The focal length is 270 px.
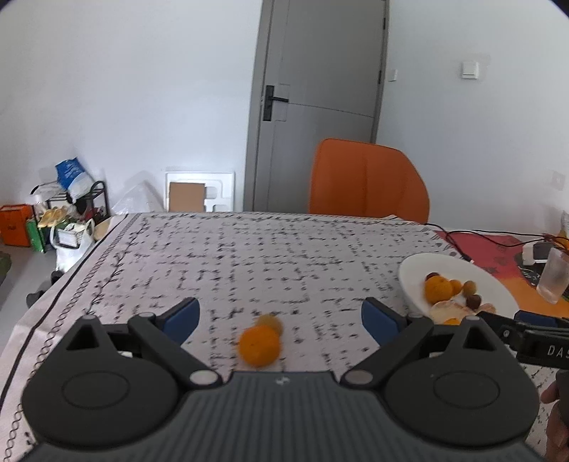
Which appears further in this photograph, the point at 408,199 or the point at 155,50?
the point at 155,50

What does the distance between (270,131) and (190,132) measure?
20.07 inches

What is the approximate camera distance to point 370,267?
15.56 inches

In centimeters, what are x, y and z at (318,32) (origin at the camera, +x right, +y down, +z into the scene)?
(23.3, -132.7, 132.3)

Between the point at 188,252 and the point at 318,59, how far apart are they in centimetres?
160.0

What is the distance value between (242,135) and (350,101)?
75.9cm

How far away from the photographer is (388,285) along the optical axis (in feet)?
1.171

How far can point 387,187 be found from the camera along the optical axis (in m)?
0.861

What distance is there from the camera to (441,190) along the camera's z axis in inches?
43.70

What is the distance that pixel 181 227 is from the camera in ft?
1.499

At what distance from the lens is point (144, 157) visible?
4.995 feet

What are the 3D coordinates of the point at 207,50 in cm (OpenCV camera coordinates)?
(-46.8, -116.2, 128.8)

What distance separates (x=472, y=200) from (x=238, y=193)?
138.7 cm

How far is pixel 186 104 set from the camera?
1.427 metres

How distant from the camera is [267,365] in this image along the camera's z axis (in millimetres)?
225

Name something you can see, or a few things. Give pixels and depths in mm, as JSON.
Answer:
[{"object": "orange chair", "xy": [368, 178], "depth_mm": 856}, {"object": "dining table", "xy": [249, 248], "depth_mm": 413}, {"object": "corner rack", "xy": [89, 198], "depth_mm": 1388}, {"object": "grey door", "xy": [319, 88], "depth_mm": 1504}]

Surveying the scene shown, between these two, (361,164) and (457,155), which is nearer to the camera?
(361,164)

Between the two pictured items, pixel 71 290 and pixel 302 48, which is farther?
pixel 302 48
